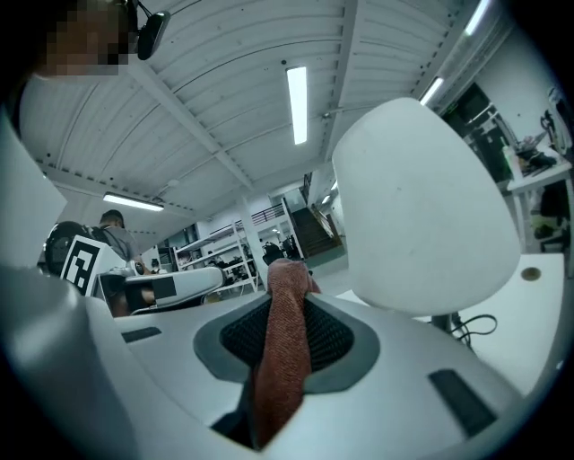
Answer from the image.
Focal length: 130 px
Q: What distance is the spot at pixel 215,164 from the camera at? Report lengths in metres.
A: That's 2.342 metres.
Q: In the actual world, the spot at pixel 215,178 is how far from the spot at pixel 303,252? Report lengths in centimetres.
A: I'd say 400.2 centimetres.
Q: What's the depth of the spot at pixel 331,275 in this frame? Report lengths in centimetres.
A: Roughly 304.5 centimetres from the viewpoint.
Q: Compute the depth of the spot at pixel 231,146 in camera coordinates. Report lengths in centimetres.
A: Roughly 195.2 centimetres from the viewpoint.
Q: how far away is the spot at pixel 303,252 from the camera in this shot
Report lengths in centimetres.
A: Depth: 526.8 centimetres.
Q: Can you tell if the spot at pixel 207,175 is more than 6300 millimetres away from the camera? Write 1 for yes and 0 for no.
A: 0
